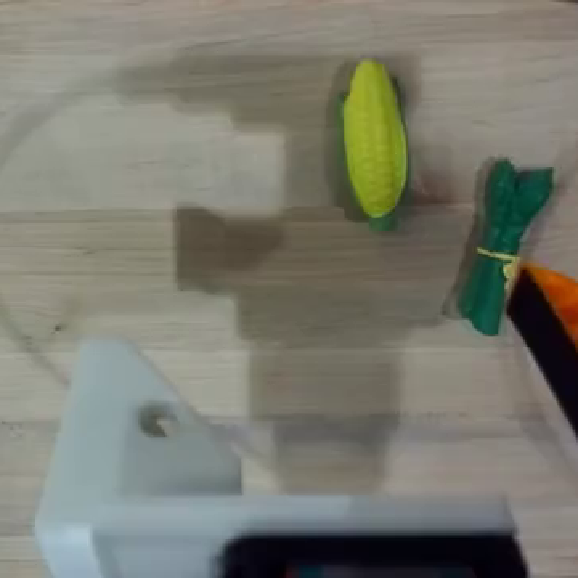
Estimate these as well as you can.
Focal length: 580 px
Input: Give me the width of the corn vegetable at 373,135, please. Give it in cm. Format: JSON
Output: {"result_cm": 3.6}
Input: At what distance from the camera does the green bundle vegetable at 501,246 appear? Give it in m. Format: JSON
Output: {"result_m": 0.353}
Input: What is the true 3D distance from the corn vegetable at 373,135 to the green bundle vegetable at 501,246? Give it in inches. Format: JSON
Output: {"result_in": 4.1}
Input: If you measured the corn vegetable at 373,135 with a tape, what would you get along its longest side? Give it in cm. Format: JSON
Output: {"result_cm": 10.0}
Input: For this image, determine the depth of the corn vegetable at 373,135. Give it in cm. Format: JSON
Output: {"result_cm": 33.0}
